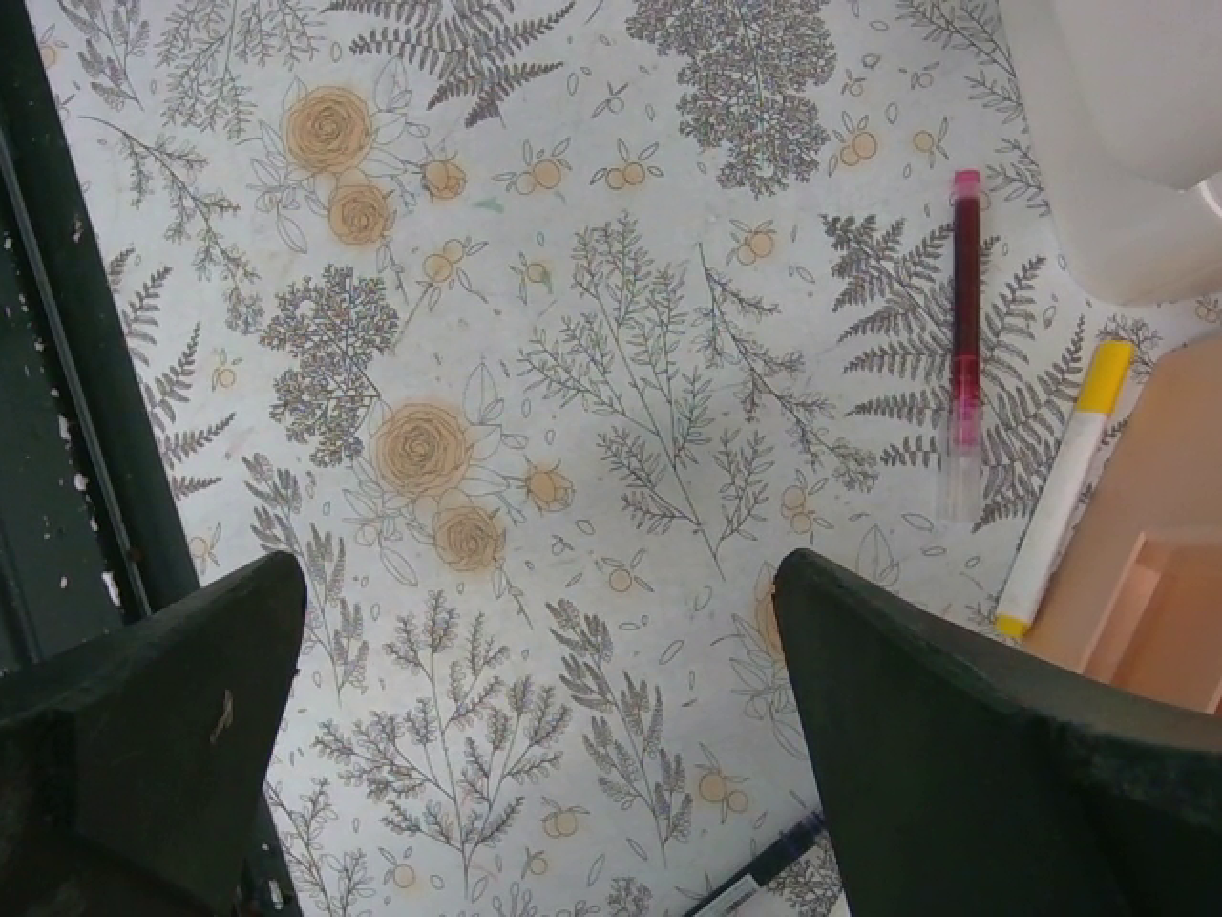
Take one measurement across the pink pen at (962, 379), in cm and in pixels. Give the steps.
True size ≈ 14.1 cm
Opposite edges: (962, 170), (962, 520)
Size in the image = 520 − 170 = 350 px
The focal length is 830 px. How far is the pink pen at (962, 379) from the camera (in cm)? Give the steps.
Depth = focal length × true size ÷ size in the image = 830 × 14.1 ÷ 350 = 33.4 cm
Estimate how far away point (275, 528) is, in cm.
34.7
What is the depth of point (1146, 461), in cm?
29.9
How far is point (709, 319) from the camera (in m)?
0.340
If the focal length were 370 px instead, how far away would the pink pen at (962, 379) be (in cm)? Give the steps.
Depth = focal length × true size ÷ size in the image = 370 × 14.1 ÷ 350 = 14.9 cm
